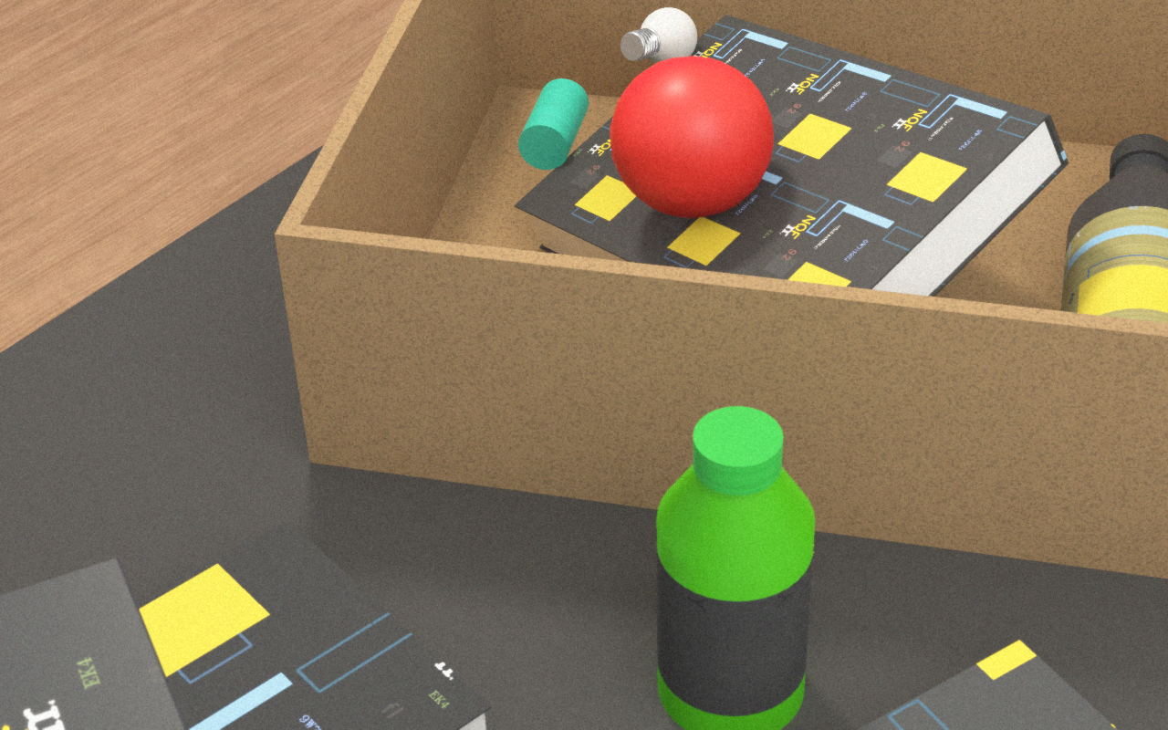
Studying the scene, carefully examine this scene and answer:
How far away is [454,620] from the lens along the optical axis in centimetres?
79.6

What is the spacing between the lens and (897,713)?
71.5 centimetres

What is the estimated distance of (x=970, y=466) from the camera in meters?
0.787

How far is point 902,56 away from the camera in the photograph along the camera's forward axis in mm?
1015

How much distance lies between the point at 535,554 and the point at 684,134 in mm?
180

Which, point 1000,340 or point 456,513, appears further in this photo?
point 456,513

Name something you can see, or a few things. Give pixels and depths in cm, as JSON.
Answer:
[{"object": "book", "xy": [829, 180], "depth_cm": 86.4}, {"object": "cylinder", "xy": [553, 124], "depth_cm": 95.1}]

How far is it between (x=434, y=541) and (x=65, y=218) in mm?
1396

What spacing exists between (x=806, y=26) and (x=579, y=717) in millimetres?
410

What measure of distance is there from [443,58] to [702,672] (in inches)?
14.41

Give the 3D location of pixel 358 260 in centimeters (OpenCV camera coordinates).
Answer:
(-8.7, -4.0, 78.8)

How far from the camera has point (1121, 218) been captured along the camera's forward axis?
34.38 inches

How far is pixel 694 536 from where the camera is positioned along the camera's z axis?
0.692 metres

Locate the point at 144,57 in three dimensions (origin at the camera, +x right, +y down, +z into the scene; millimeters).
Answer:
(-504, -353, 2358)

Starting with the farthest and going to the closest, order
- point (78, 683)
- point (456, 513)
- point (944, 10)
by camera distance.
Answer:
point (944, 10) → point (456, 513) → point (78, 683)

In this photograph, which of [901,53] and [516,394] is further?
[901,53]

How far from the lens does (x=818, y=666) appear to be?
2.536 feet

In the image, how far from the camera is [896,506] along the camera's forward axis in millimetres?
809
